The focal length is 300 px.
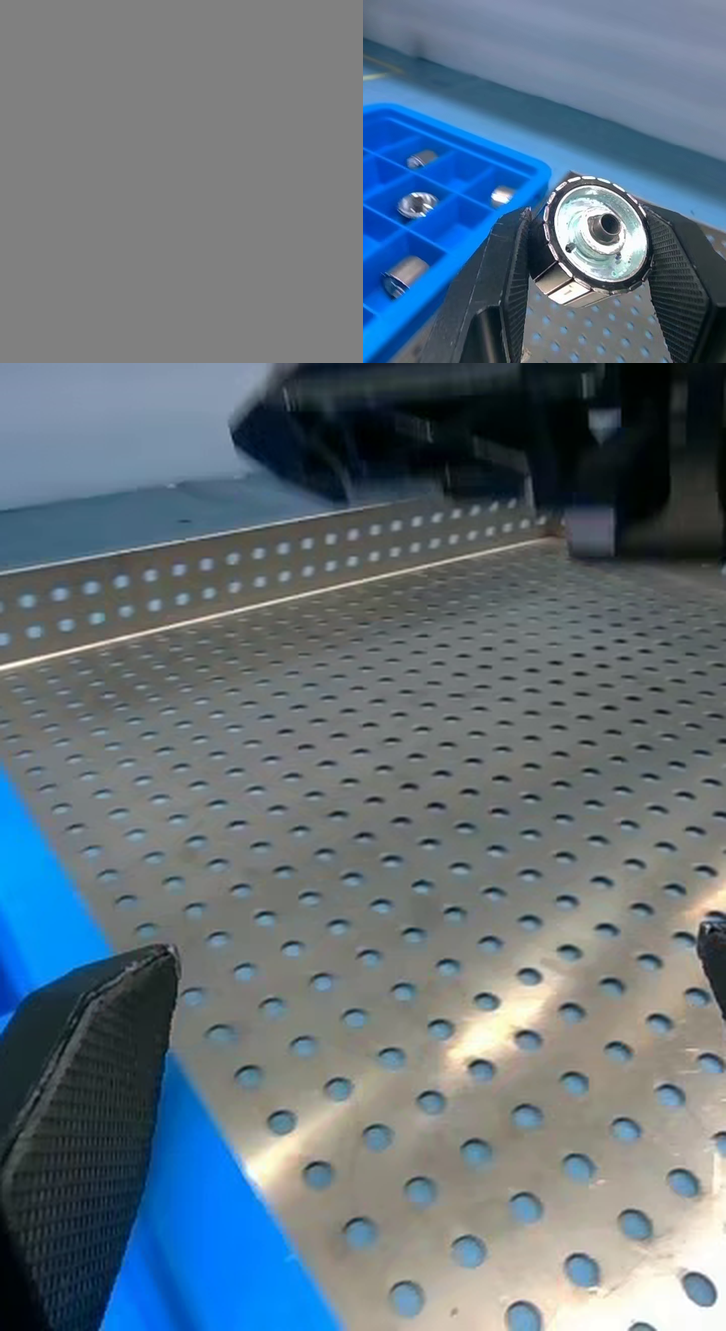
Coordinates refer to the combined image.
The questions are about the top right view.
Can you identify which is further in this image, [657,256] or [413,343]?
[413,343]

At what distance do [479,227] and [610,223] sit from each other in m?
0.156

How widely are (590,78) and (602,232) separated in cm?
50.3

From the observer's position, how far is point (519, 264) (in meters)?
0.072

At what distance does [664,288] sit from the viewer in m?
0.075

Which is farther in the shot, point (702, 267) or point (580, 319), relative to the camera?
point (580, 319)

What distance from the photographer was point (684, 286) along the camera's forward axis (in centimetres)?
6.5

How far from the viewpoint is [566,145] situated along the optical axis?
47.3 centimetres

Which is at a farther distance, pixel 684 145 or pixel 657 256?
pixel 684 145

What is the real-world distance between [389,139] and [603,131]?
1.110 feet

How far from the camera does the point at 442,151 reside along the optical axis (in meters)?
0.336

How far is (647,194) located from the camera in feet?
1.321

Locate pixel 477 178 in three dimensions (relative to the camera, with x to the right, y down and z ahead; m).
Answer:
(-0.066, -0.003, 0.298)

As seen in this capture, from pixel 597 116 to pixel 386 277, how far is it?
452mm

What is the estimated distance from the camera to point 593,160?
45.0 cm

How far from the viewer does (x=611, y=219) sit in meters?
0.086

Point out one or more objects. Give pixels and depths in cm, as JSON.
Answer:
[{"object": "roller", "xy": [597, 240], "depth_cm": 8.2}]

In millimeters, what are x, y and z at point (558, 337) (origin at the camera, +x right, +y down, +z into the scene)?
(11, 118, 225)
